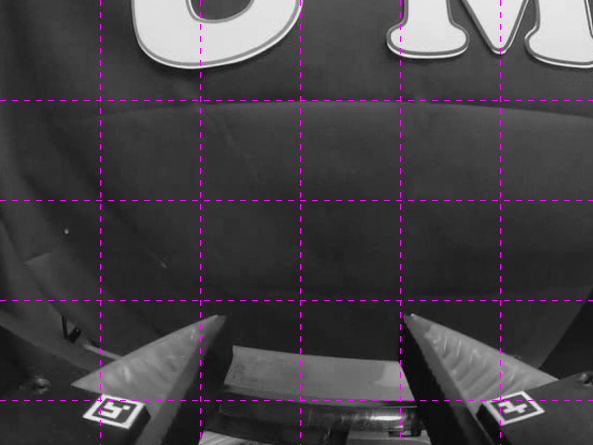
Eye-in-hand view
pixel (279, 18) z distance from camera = 0.40 metres.
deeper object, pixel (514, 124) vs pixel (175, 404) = Pixel (514, 124).
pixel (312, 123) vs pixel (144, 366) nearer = Pixel (144, 366).
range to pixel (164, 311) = 0.76 metres.
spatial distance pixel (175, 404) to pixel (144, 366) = 0.03 metres.
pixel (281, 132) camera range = 0.49 metres.
